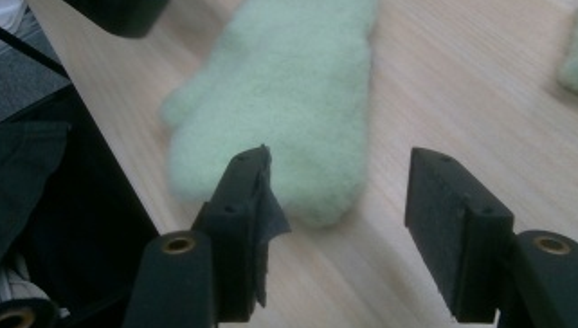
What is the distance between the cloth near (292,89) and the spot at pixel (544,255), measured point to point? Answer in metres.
Around 0.095 m.

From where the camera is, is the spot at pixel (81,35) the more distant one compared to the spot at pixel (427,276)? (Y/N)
Y.

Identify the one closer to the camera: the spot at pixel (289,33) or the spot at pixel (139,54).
The spot at pixel (289,33).

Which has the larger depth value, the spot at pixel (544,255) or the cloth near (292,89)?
The cloth near (292,89).

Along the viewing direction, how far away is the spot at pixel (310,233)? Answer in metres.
Around 0.138 m.

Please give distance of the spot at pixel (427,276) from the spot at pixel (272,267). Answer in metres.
Around 0.051 m.

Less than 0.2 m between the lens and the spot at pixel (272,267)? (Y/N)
Y.

